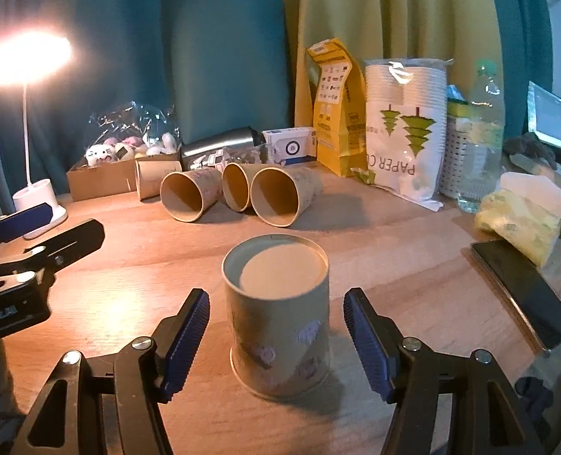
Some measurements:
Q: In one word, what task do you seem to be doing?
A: Grasping
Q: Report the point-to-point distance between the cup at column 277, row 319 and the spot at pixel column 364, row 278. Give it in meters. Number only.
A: 0.143
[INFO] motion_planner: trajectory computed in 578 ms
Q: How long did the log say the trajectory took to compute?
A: The log says it took 578 ms.
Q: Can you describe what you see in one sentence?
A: An upside-down paper cup stands on a wooden table between two black gripper fingers, with more cups lying on their sides, a yellow bag, a plastic-wrapped stack of cups, a bottle, a phone and a lit lamp around it.
